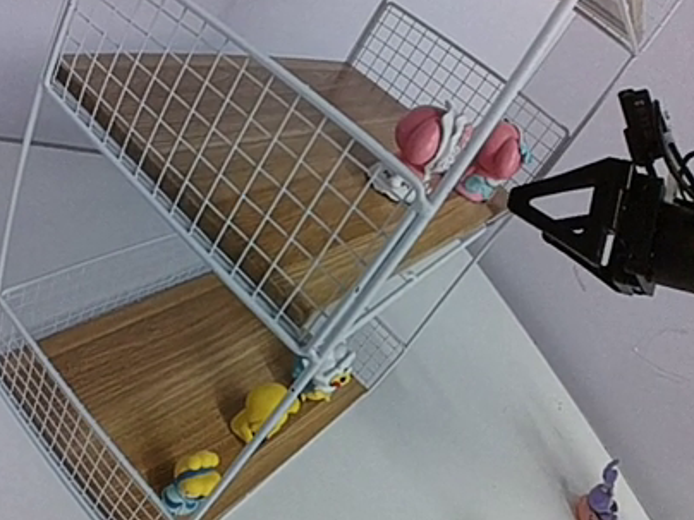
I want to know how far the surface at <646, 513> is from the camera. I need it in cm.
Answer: 68.7 cm.
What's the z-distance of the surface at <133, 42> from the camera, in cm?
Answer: 59.8 cm.
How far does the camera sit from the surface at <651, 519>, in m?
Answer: 0.724 m.
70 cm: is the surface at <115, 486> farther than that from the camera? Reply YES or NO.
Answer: NO.
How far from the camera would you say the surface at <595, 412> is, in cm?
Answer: 81.8 cm.
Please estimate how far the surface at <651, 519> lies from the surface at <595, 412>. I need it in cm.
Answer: 18.9 cm.
